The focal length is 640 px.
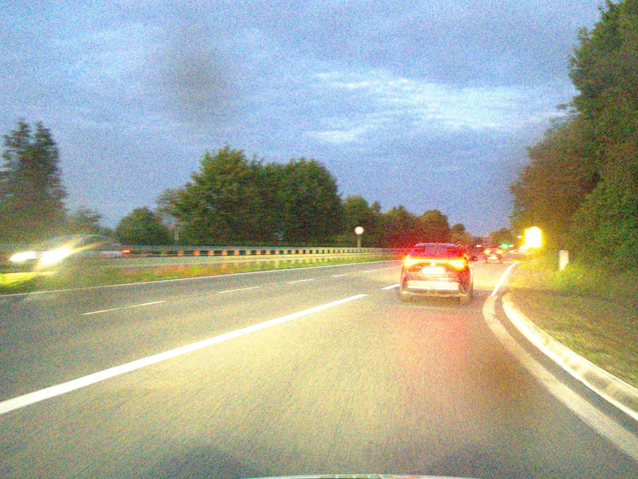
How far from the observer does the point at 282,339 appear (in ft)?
32.7

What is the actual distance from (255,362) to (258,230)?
70591 millimetres

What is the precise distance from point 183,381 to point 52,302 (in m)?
8.44

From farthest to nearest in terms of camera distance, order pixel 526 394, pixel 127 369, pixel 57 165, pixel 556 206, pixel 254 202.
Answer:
pixel 254 202 → pixel 57 165 → pixel 556 206 → pixel 127 369 → pixel 526 394

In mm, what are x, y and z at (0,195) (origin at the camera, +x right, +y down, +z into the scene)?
(-24164, -3199, 49515)

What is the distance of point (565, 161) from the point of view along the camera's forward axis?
4120cm

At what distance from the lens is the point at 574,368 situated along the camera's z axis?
7993 mm

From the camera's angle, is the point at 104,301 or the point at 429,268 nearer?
the point at 104,301

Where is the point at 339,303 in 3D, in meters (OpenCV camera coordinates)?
(0.49, 1.50, 15.70)

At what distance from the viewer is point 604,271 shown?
2598 centimetres

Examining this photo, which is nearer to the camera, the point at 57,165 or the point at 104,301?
the point at 104,301

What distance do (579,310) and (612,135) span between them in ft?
20.2

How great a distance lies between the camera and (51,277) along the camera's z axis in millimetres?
19403

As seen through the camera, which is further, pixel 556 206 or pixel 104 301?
pixel 556 206

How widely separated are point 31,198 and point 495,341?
4804 centimetres

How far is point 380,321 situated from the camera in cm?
1253

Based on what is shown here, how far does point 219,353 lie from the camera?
8499 millimetres

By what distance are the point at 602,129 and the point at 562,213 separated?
20710mm

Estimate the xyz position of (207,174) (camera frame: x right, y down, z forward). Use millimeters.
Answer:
(-12431, -6854, 71967)

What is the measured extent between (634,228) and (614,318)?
1072cm

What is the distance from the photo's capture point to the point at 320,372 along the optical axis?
298 inches

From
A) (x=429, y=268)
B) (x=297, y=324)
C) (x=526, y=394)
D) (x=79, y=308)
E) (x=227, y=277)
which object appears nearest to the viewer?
(x=526, y=394)

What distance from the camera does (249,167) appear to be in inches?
2860
